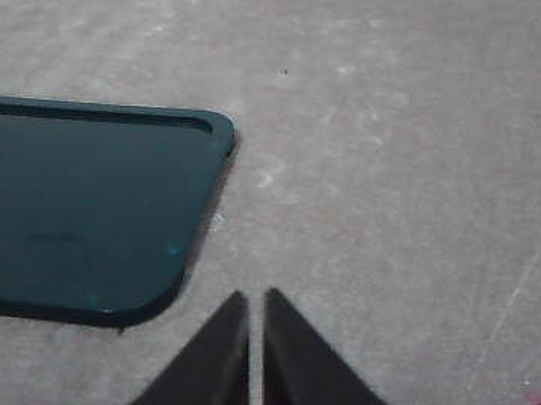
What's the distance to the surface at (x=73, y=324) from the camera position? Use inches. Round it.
11

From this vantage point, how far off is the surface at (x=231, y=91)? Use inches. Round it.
17

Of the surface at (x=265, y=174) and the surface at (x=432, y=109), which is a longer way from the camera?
surface at (x=432, y=109)

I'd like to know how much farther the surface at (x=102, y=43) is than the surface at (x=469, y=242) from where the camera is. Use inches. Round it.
7

